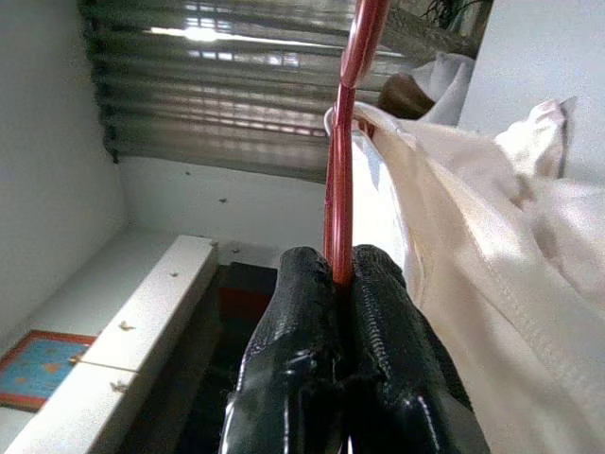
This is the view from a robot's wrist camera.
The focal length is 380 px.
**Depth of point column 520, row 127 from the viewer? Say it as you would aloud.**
Thirty-three centimetres

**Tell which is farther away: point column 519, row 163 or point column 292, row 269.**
Point column 519, row 163

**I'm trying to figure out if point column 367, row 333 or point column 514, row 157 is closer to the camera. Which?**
Point column 367, row 333

